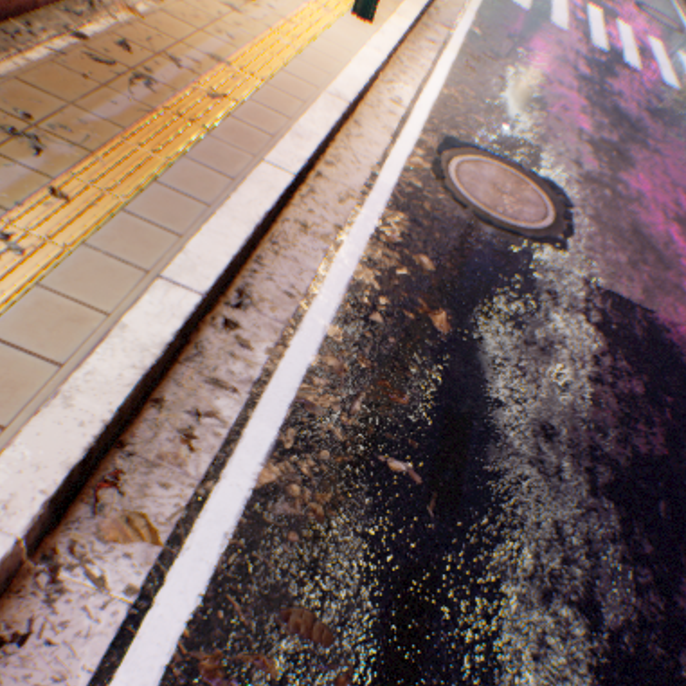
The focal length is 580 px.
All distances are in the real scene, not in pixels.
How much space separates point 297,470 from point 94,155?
2096mm

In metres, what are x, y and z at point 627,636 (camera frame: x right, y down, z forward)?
(1.33, 1.37, 2.45)

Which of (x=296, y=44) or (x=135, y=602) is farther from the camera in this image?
(x=296, y=44)

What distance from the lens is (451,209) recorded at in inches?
186

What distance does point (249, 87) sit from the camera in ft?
14.9

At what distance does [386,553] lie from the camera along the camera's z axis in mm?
2402

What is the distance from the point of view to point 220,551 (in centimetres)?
221

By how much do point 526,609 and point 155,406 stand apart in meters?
1.88

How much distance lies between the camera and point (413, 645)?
7.04ft

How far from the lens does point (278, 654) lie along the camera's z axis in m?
1.99

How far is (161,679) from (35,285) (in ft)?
5.60

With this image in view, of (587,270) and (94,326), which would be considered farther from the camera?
(587,270)

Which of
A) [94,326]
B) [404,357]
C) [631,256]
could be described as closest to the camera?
[94,326]

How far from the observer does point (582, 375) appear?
375 cm

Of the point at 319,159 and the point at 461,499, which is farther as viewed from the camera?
the point at 319,159

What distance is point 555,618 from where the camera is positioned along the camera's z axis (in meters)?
2.41

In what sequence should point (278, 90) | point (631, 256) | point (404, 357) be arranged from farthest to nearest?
point (631, 256)
point (278, 90)
point (404, 357)

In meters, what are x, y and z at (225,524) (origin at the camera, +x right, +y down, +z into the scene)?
(-0.47, 0.75, 2.29)

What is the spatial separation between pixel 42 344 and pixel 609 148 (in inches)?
268

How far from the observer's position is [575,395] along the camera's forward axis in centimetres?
358

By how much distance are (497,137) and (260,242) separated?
11.7 ft

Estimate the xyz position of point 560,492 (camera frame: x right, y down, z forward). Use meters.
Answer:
(1.18, 0.81, 2.96)

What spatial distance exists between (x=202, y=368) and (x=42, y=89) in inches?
81.6
